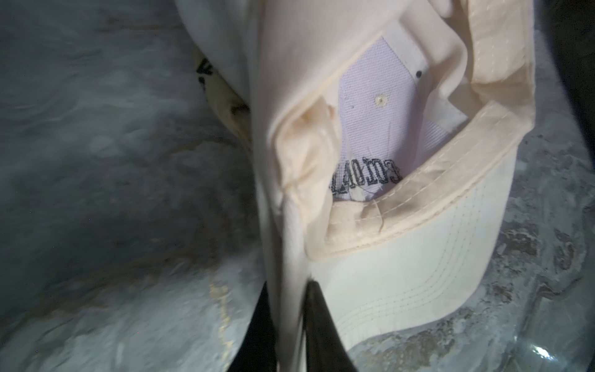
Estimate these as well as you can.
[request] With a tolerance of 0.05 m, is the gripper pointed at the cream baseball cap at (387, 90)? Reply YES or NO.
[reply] NO
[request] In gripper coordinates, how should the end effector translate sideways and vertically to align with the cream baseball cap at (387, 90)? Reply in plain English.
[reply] Aligning the claw with the cream baseball cap at (387, 90) in the gripper frame takes 0.073 m right and 0.070 m up.
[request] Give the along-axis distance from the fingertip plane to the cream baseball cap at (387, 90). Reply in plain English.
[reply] In the pointing direction, the distance still to close between the jaws and the cream baseball cap at (387, 90) is 0.108 m.
